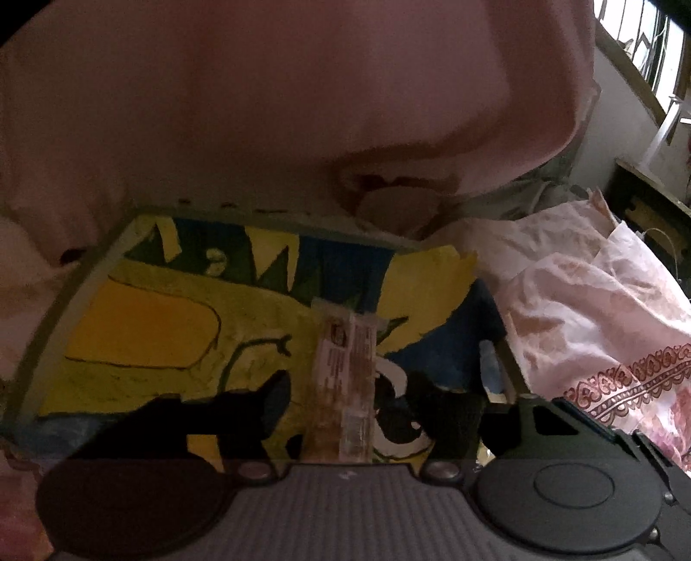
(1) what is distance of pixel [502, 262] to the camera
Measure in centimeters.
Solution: approx. 35.9 cm
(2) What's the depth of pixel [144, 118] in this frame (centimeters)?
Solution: approx. 29.0 cm
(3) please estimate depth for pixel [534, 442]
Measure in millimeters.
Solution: approx. 64 mm
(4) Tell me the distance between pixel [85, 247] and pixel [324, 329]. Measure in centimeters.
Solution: approx. 23.8 cm
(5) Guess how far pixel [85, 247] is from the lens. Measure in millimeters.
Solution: approx. 218 mm
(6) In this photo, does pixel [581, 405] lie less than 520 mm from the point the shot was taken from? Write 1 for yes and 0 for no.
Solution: 1
